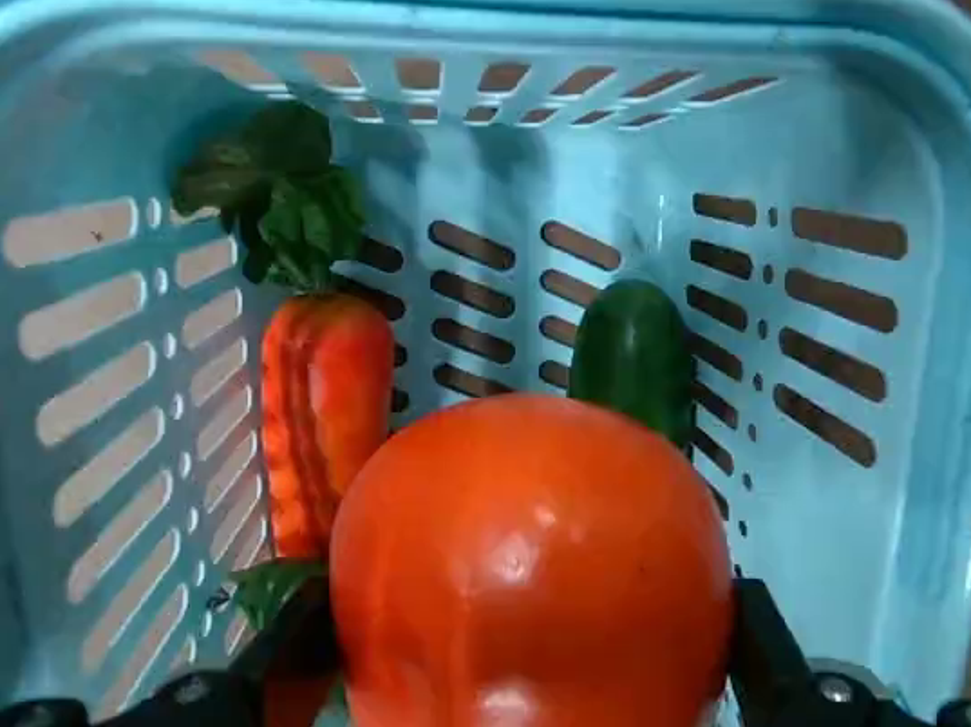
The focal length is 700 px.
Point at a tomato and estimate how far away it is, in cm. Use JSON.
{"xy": [532, 570], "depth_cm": 11.4}
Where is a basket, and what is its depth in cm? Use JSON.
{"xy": [801, 145], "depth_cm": 17.9}
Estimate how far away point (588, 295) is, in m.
0.271
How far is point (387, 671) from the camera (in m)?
0.120
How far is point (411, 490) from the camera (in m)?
0.124
